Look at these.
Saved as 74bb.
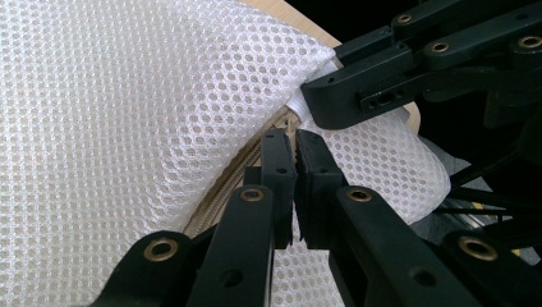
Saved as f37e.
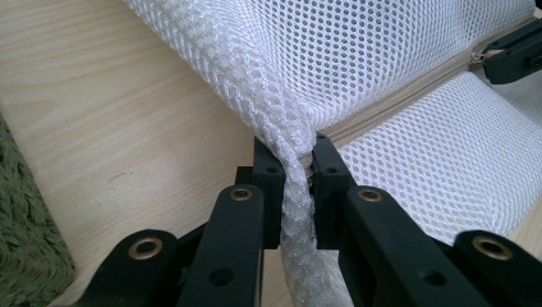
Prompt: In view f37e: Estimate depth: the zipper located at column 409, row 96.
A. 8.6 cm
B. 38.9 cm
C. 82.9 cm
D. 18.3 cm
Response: D

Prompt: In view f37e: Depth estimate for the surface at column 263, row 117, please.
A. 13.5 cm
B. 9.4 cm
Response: B

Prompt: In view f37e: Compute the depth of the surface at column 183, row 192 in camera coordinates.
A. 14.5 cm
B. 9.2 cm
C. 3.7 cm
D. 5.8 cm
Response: A

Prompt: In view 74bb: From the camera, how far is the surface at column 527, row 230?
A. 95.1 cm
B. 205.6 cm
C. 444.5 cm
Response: A

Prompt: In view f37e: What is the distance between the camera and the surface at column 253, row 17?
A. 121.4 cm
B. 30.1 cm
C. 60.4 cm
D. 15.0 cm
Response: D

